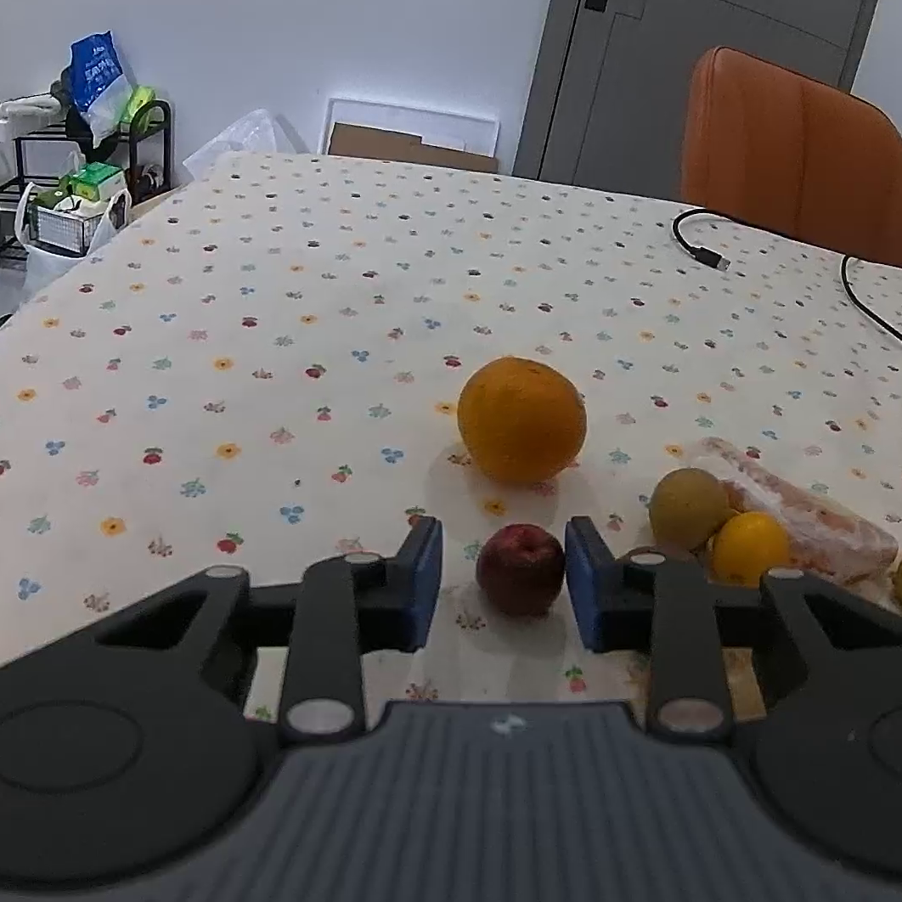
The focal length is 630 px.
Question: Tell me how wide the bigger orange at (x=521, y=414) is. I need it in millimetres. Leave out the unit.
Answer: 39

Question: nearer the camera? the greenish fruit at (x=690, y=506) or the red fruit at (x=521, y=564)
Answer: red fruit

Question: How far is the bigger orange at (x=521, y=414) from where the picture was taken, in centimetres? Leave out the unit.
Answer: 19.2

